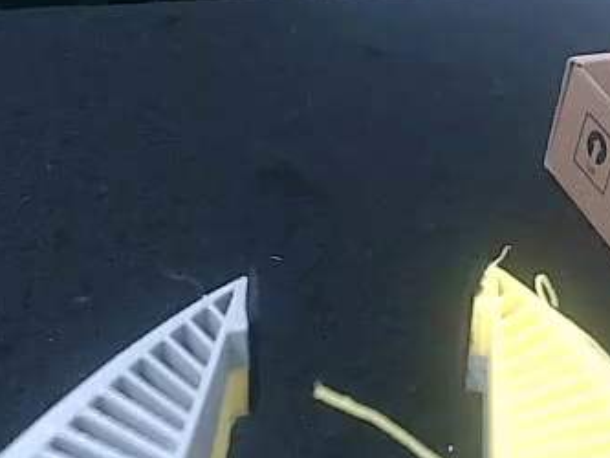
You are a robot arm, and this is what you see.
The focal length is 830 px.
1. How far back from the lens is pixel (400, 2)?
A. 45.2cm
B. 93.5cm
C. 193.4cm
A
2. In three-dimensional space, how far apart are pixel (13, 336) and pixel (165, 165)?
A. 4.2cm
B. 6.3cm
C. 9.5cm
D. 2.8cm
C
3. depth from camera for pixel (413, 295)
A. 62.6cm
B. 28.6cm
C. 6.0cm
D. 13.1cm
B
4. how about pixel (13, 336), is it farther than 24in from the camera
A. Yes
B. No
B
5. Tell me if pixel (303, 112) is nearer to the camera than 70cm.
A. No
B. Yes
B
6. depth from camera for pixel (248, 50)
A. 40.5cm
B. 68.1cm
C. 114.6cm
A
